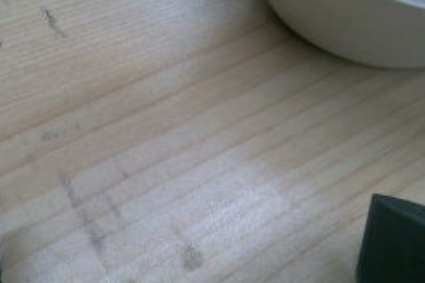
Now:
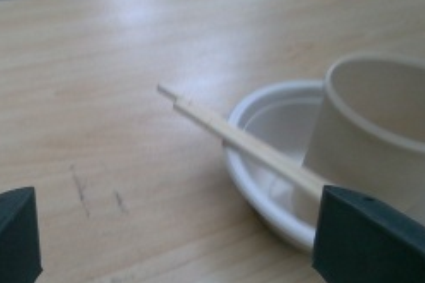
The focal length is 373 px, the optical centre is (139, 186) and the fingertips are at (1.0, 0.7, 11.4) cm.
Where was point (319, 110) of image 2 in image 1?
out of view
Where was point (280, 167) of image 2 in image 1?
out of view
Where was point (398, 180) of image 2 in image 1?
out of view
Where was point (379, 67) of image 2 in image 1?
out of view
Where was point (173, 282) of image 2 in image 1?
[146, 128]
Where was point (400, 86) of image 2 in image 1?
out of view
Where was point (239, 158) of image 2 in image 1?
out of view
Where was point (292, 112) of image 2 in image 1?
out of view
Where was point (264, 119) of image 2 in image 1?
out of view
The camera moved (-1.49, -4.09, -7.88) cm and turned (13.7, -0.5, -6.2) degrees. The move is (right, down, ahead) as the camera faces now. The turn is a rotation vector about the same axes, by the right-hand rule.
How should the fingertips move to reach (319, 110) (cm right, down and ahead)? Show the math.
Match in image 1: out of view, so can't triangulate
Estimated depth ≈ 18.9 cm
Right of the camera = (x − centre x) × depth ÷ focal length = (319 − 139) × 18.9 ÷ 373 = 9.1 cm
Down from the camera = (y − centre y) × depth ÷ focal length = (110 − 186) × 18.9 ÷ 373 = -3.9 cm
Offset = (right, down, depth) − fingertips = (9.1, -3.9, 18.9) − (1.0, 0.7, 11.4) = (8.1, -4.6, 7.5) cm
Is that point where the fingertips would close? no
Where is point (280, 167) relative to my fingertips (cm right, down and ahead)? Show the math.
Match in image 1: out of view, so can't triangulate
Estimated depth ≈ 18.5 cm
Right of the camera = (x − centre x) × depth ÷ focal length = (280 − 139) × 18.5 ÷ 373 = 7.0 cm
Down from the camera = (y − centre y) × depth ÷ focal length = (167 − 186) × 18.5 ÷ 373 = -0.9 cm
Offset = (right, down, depth) − fingertips = (7.0, -0.9, 18.5) − (1.0, 0.7, 11.4) = (6.0, -1.6, 7.1) cm
Is that point where the fingertips would close? no
